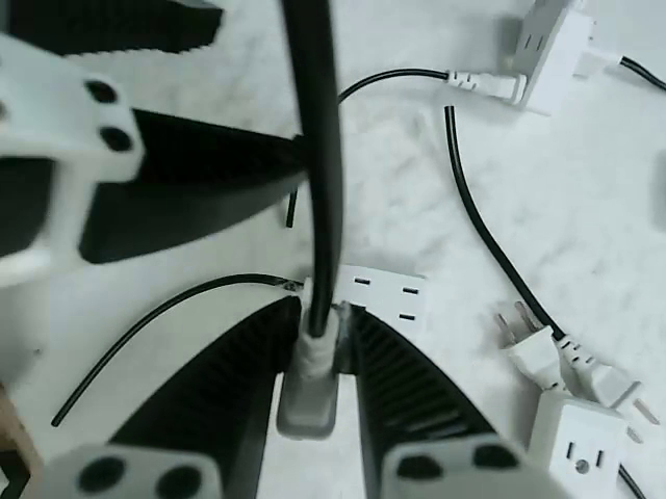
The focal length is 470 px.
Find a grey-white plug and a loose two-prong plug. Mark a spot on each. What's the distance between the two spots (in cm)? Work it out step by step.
Grey-white plug: pixel (307, 379), depth ≈ 12.2 cm
Loose two-prong plug: pixel (536, 358), depth ≈ 21.3 cm
Offset across the image ≈ 9.8 cm
Depth offset = 21.3 - 12.2 = 9.1 cm
Distance = √(offset across the image² + depth offset²) = √(9.8² + 9.1²) = 13.4 cm
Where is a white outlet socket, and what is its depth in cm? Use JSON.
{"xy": [380, 295], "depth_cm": 22.0}
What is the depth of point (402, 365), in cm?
10.7
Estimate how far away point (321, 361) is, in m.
0.12
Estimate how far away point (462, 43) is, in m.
0.27
